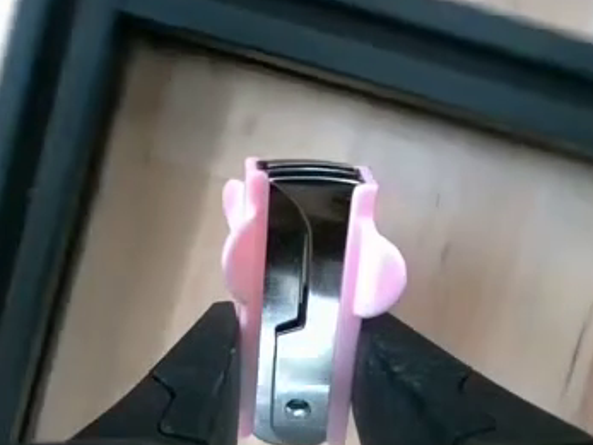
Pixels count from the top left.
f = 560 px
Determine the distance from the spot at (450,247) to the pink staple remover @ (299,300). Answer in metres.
0.051 metres.
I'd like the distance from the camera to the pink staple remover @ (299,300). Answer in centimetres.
9.5 centimetres.
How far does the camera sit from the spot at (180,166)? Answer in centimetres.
12.5 centimetres.
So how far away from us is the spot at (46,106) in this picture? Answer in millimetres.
103 millimetres.
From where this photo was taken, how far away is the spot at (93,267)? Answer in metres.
0.125 metres.
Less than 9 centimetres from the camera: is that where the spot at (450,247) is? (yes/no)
No.
